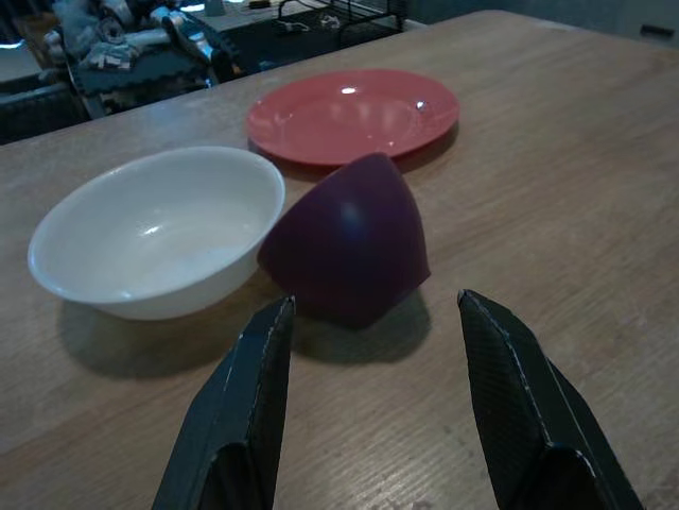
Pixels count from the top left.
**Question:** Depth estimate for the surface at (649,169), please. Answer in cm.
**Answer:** Approx. 33.6 centimeters

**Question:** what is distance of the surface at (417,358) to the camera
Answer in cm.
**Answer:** Approx. 22.1 centimeters

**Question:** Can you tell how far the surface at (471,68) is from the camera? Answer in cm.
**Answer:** Approx. 52.4 centimeters

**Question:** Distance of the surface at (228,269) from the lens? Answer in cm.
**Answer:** Approx. 22.3 centimeters

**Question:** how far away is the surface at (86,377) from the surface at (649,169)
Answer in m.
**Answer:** Approx. 0.412 meters

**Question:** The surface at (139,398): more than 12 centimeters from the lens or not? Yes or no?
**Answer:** Yes

